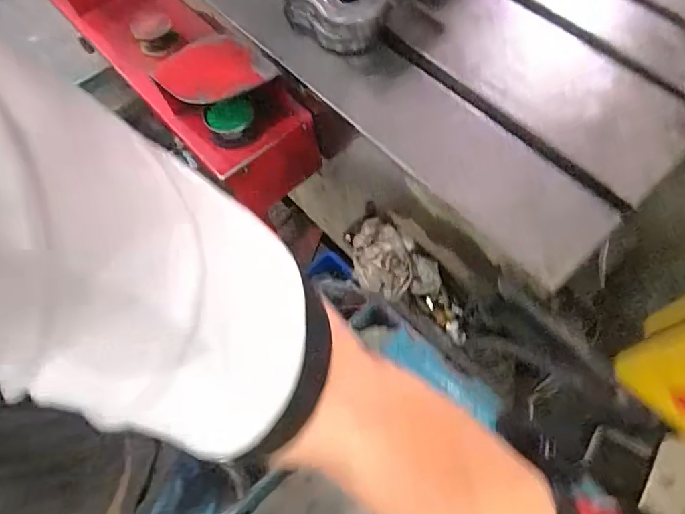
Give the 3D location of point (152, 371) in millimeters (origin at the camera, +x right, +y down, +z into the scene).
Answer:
(-65, 39, 161)

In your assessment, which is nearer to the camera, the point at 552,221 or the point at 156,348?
the point at 156,348

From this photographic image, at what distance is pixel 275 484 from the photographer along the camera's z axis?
72.9 cm

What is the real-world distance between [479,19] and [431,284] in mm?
383

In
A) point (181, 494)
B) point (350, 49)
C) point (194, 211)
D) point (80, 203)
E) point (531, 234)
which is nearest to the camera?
point (80, 203)

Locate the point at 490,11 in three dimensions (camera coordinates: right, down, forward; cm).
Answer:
(20.2, -33.3, 60.1)

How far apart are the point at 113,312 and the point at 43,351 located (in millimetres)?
22

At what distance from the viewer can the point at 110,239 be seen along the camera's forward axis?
14.5cm

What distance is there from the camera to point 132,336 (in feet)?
0.500

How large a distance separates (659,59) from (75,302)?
719mm

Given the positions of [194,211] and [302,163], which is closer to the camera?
[194,211]

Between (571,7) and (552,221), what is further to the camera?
(571,7)

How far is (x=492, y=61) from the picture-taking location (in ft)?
1.889

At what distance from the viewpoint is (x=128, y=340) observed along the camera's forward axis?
0.153 meters

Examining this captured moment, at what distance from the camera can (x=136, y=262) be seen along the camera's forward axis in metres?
0.148

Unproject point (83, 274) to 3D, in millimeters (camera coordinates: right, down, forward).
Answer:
(-75, 5, 139)

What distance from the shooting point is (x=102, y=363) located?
15.3 centimetres

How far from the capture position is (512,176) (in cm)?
49.3

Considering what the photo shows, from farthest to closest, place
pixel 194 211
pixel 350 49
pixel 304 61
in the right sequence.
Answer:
pixel 304 61
pixel 350 49
pixel 194 211

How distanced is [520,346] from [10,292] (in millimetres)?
496

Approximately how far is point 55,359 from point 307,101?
530mm

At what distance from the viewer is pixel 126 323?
0.491 ft

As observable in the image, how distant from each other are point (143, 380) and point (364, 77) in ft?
1.736
